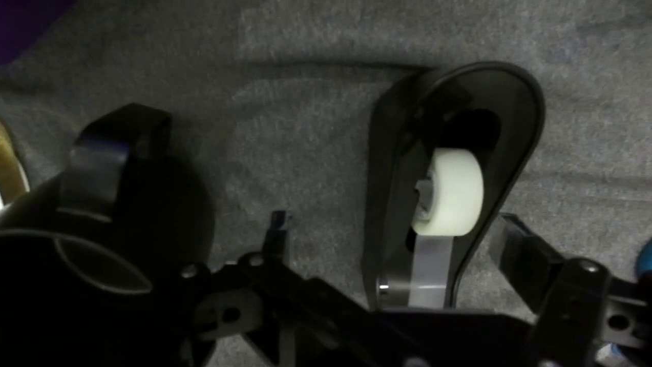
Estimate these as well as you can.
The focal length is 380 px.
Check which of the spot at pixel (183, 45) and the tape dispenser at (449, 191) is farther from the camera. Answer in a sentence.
The spot at pixel (183, 45) is deeper.
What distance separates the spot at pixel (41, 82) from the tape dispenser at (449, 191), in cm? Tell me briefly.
Best guess: 21.1 cm.
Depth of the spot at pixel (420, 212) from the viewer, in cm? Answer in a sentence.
It's about 18.3 cm away.
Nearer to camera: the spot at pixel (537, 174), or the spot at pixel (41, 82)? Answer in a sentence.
That would be the spot at pixel (41, 82).
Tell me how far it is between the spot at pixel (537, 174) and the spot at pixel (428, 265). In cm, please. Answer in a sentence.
The distance is about 10.8 cm.
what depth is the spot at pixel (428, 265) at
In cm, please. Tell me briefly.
Approximately 19.2 cm.
